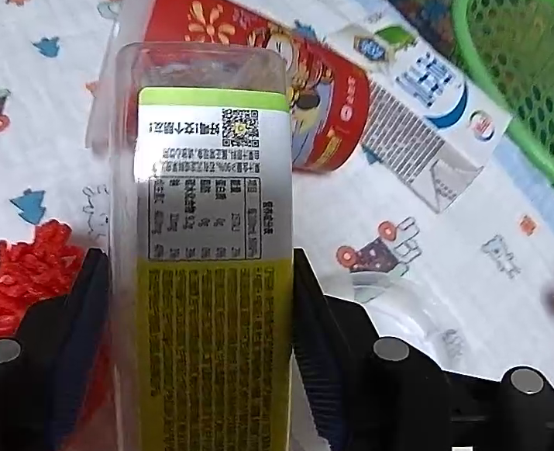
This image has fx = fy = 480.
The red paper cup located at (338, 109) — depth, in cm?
19.9 cm
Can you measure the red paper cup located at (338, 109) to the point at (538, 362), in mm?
177 mm
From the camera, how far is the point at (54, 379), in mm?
70 mm
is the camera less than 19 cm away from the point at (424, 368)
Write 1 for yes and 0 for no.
1
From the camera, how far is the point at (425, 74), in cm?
24.6 cm
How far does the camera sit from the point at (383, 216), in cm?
24.4 cm
